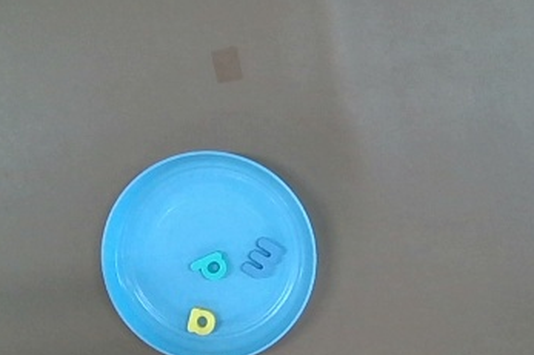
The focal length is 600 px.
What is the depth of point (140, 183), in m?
0.543
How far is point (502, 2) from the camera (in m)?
0.532
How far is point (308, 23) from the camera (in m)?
0.540
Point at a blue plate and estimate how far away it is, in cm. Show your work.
Pixel: (210, 248)
Endpoints: (102, 257), (316, 257)
Apparent size = 316 - 102 = 214 px
Real size ≈ 19.7 cm
Depth = focal length · real size / apparent size = 600 · 19.7 / 214 = 55.2 cm
